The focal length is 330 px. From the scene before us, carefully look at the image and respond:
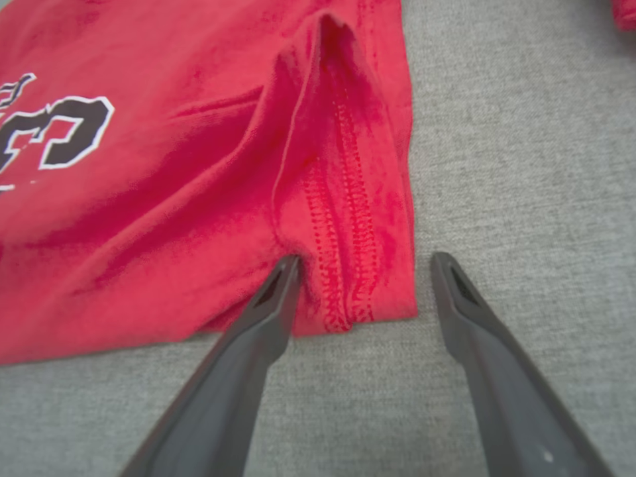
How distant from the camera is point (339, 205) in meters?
0.105

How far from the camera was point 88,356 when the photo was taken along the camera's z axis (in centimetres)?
12.3

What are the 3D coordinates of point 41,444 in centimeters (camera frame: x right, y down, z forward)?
(-9.6, 7.1, 11.7)

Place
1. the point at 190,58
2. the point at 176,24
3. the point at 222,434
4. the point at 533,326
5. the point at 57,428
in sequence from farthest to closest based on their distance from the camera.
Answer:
the point at 176,24
the point at 190,58
the point at 57,428
the point at 533,326
the point at 222,434

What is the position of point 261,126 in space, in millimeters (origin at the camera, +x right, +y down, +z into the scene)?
(-17, -34, 100)

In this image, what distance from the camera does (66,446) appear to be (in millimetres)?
114

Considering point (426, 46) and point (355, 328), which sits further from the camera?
point (426, 46)

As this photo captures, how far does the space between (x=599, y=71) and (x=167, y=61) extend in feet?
0.597

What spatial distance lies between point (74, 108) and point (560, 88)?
219mm

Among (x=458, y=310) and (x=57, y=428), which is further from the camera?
(x=57, y=428)

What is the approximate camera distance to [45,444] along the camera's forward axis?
11.7 centimetres

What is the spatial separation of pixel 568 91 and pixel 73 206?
0.178 metres

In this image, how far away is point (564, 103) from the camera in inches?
3.99

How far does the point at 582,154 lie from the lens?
0.094 m

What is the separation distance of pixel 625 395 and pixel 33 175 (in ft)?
0.773

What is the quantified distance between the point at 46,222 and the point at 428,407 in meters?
0.142

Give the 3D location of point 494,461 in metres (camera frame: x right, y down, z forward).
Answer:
(0.034, 0.044, 0.060)

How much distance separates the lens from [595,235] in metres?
0.085

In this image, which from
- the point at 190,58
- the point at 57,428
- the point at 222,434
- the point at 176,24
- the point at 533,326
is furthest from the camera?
the point at 176,24

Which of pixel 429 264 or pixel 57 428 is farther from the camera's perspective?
pixel 57 428

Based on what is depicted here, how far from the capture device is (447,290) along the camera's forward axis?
8.3cm

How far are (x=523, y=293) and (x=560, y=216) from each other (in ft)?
0.087

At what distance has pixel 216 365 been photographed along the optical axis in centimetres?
7.1
